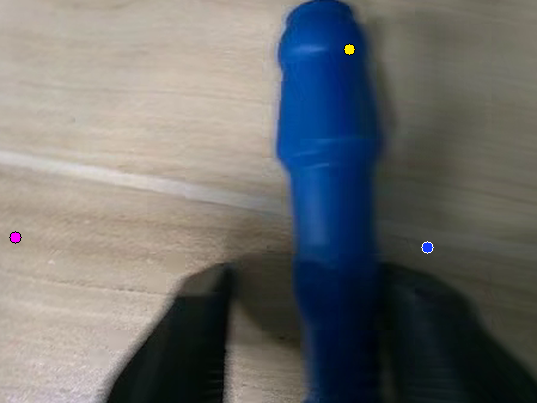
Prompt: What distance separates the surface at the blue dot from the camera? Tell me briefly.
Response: Approximately 101 millimeters.

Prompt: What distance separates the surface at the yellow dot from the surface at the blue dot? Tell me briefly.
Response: 45 millimeters

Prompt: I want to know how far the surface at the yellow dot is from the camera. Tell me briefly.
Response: About 97 millimeters from the camera.

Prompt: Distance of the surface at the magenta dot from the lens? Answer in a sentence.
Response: I'd say 109 millimeters.

